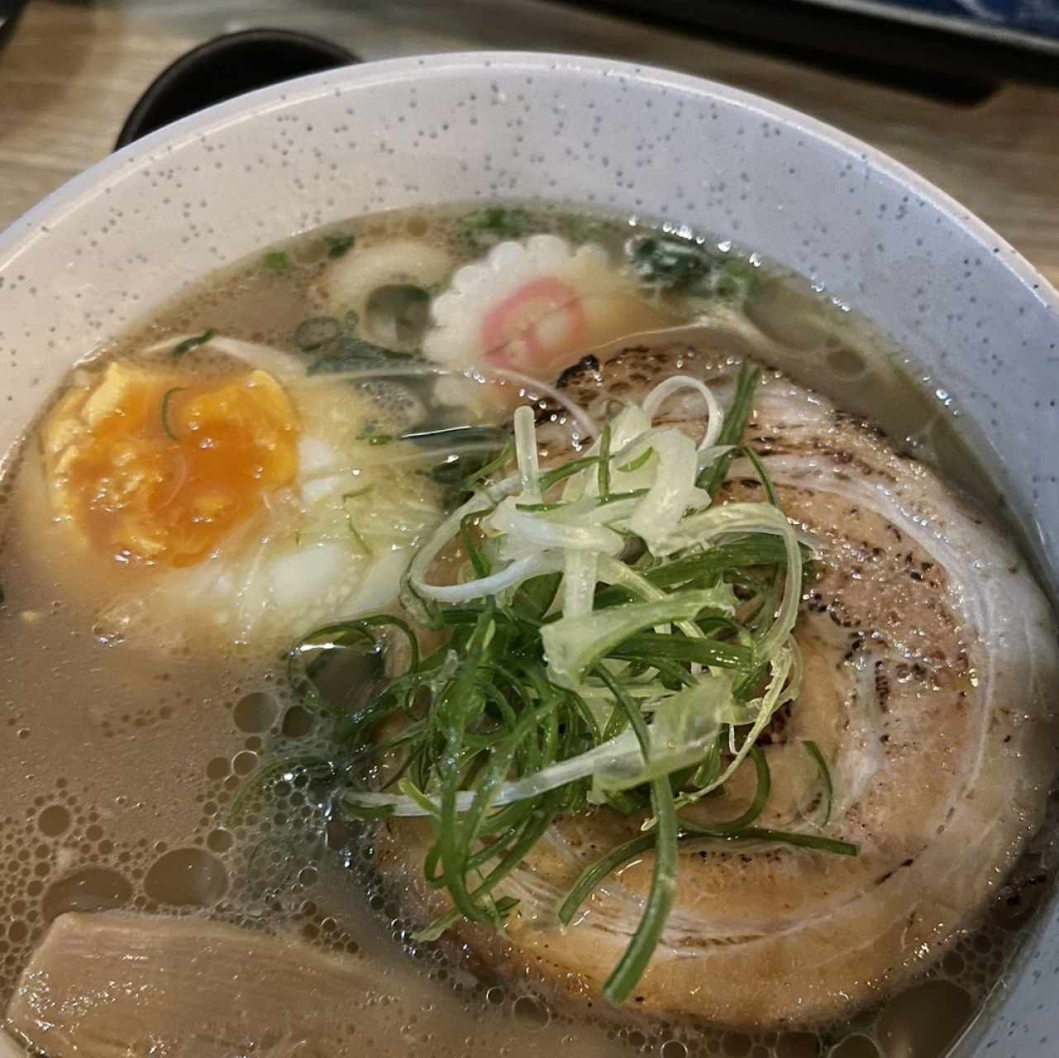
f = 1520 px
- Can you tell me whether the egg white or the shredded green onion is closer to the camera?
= shredded green onion
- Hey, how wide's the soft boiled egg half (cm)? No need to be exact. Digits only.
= 4
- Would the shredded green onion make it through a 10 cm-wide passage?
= Yes
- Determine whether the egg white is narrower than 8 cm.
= Yes
